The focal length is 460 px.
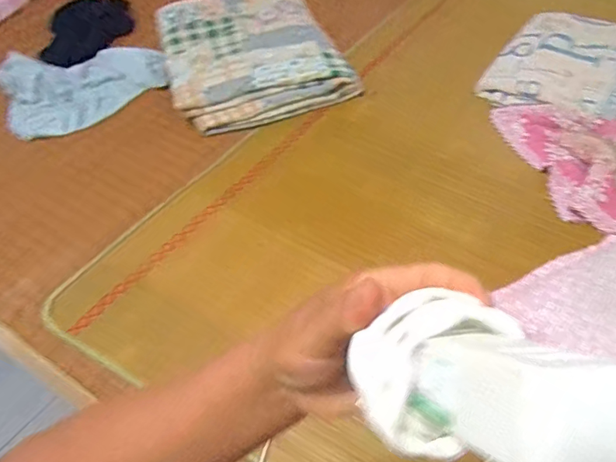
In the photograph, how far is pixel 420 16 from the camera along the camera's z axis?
1.575 meters

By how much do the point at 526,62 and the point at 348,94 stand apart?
1.680 ft

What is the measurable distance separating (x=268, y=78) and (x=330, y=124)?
0.193 meters

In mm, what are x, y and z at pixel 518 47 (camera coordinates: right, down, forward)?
(630, -543, 1336)

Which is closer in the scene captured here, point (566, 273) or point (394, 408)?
point (394, 408)

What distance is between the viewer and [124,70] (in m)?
1.444

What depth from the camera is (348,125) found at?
122.8cm

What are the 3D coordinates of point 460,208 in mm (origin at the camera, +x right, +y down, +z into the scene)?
(353, -51, 1022)

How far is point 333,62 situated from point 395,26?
388 millimetres

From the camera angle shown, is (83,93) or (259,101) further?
(83,93)

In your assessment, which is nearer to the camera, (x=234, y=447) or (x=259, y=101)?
(x=234, y=447)

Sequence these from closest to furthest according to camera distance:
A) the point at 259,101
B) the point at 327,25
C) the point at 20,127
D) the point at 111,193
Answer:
1. the point at 111,193
2. the point at 259,101
3. the point at 20,127
4. the point at 327,25

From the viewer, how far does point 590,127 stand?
1.071 m

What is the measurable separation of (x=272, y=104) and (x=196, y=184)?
30.6 cm

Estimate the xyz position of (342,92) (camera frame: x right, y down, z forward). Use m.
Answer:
(0.104, -0.369, 1.287)

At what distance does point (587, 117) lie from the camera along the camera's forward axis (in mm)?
1072

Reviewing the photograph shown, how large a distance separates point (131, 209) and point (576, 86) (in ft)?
3.691

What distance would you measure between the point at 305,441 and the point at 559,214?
2.419ft

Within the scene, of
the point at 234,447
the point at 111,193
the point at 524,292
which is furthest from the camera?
the point at 111,193

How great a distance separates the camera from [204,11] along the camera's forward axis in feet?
5.084

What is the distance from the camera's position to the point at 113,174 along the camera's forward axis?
3.524ft

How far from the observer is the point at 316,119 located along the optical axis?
125.9 cm

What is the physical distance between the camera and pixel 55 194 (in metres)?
1.265
